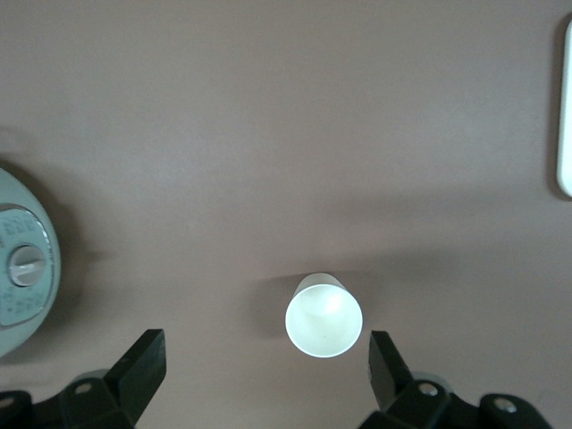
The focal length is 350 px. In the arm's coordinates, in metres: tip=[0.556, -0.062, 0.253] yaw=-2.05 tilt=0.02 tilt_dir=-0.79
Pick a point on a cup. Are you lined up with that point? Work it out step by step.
Cup: pixel (315, 310)
Spot straight below the gripper: (279, 254)
Offset right in the image ≈ 0.043 m
Offset up in the image ≈ -0.071 m
Image right, in the arm's axes = (cos(yaw), sin(yaw)) = (cos(-2.05), sin(-2.05)) = (-0.461, -0.887)
Image up, in the arm's axes = (-sin(yaw), cos(yaw)) = (0.887, -0.461)
Move = offset right × image right + offset up × image up = 0.043 × (-0.461, -0.887) + (-0.071) × (0.887, -0.461) = (-0.083, -0.005) m
Target = tip + move = (0.556, -0.062) + (-0.083, -0.005) = (0.473, -0.067) m
Distance to move = √((-0.083)² + (-0.005)²) = 0.083 m
Lined up (within 0.02 m)? 0.083 ≥ 0.02, so no
